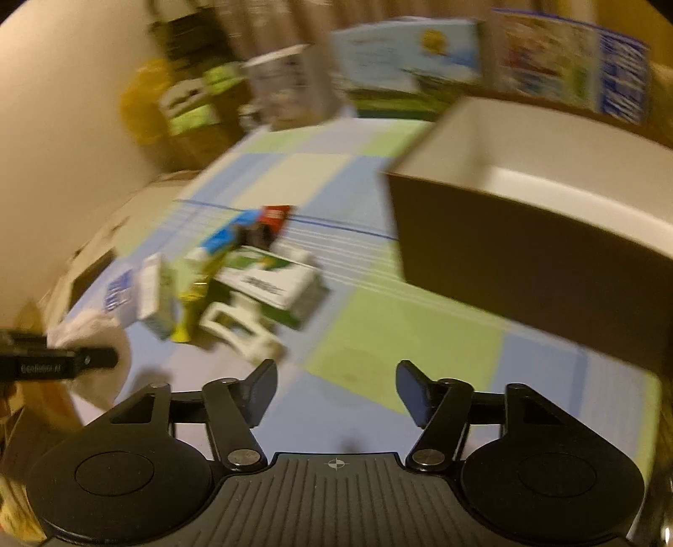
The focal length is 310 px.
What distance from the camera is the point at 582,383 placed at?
0.18 m

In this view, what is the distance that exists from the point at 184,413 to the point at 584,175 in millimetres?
461

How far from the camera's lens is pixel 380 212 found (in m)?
0.38

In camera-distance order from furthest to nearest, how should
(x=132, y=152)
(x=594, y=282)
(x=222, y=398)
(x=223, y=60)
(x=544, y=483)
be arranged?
(x=223, y=60) → (x=132, y=152) → (x=594, y=282) → (x=222, y=398) → (x=544, y=483)

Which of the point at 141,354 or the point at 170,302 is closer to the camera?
the point at 141,354

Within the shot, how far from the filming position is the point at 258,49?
147.5 cm

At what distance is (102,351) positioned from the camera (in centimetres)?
21.7

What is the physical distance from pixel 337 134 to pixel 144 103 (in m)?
1.33

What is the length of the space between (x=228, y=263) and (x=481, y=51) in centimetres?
52.0

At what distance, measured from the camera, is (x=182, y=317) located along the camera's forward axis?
318 millimetres

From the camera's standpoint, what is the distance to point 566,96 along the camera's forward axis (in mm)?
352

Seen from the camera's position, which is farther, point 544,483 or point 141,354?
point 141,354

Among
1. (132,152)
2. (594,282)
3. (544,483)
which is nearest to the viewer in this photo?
(544,483)

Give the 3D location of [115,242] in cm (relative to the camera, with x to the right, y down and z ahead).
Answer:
(-104.6, -23.3, 122.3)

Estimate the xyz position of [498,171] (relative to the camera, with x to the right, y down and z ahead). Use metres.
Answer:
(0.227, -0.166, 0.373)

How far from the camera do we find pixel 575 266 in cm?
16.1

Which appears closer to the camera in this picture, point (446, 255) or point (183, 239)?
point (446, 255)

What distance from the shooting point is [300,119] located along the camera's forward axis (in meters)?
0.63

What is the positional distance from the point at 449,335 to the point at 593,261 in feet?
0.44

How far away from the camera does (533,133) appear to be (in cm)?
30.2

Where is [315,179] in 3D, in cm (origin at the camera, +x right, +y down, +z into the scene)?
(-3.1, -17.4, 47.2)

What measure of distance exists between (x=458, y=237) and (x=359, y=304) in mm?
119

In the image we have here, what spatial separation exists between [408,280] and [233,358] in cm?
18.4
